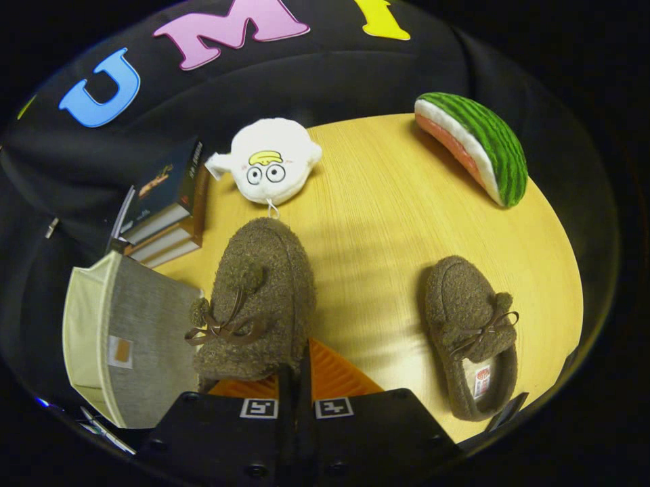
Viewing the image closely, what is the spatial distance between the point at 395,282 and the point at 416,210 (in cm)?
12.9

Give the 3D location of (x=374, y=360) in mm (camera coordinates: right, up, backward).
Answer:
(62, -154, -220)

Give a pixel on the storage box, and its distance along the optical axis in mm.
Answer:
(128, 345), 140 mm

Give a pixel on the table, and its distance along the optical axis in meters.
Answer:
(386, 203), 0.328 meters

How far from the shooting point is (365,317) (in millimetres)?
250

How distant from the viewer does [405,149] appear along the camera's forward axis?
0.385m

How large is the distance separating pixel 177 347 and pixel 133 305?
0.097 m

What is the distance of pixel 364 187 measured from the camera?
35.5 centimetres

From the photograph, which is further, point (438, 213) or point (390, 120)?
point (390, 120)

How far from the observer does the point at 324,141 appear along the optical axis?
17.92 inches

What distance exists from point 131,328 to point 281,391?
212 millimetres

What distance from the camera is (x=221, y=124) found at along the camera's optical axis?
20.59 inches

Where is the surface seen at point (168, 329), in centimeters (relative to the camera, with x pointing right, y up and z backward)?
(-20.0, -12.8, -21.4)

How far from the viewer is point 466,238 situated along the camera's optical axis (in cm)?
26.7

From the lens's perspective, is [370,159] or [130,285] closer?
[130,285]

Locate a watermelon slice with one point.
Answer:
[477, 145]

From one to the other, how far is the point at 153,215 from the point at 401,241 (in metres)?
0.371

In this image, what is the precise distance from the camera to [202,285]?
0.330m

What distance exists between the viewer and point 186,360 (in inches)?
8.80

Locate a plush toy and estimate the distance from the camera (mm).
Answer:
[267,160], 309 mm

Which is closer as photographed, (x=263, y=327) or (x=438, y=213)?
(x=263, y=327)
